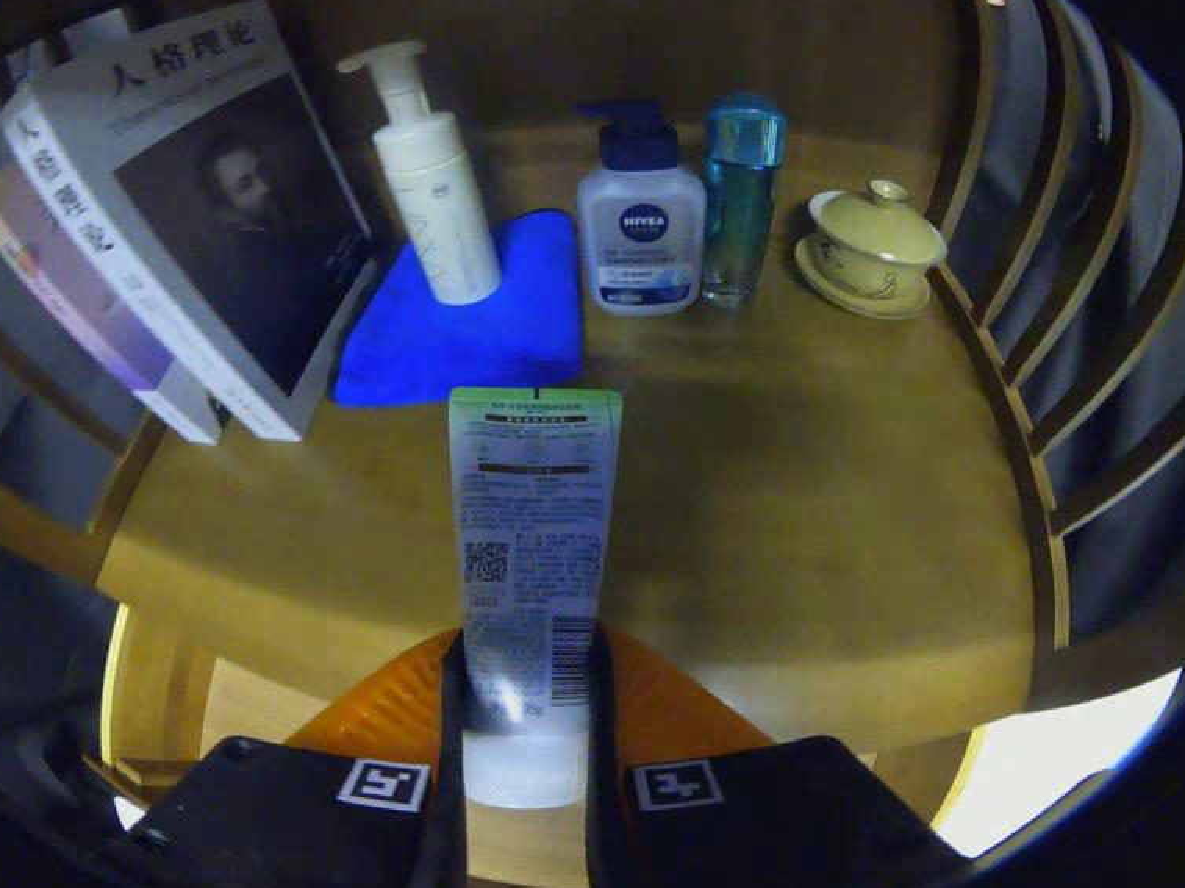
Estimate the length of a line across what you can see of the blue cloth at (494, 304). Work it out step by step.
True size ≈ 12.6 cm
Opposite edges: (358, 324), (578, 293)
Size in the image = √((578 − 358)² + (324 − 293)²) = 222 px
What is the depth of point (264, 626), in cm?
20.5
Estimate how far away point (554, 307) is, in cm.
27.1
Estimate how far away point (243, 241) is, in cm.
20.1
